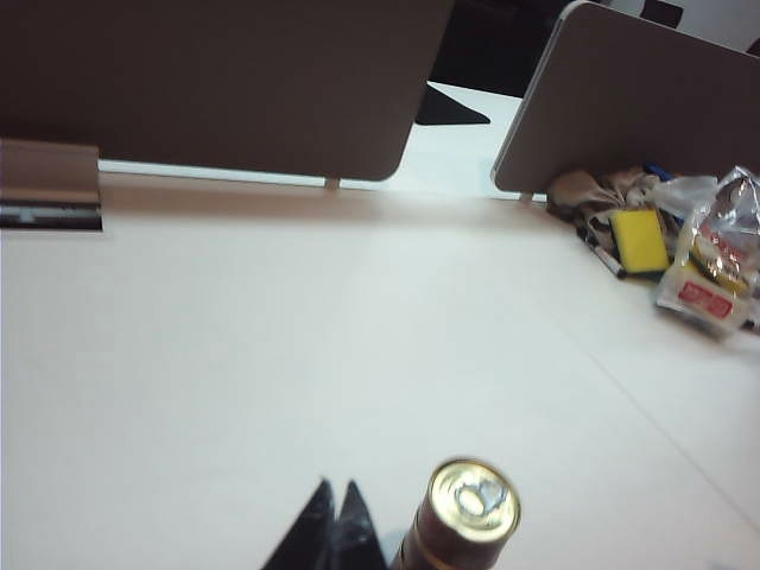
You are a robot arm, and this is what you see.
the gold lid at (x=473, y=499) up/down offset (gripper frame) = Down 17.2 cm.
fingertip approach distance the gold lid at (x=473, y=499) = 14.3 cm.
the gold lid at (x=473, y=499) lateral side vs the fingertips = Right.
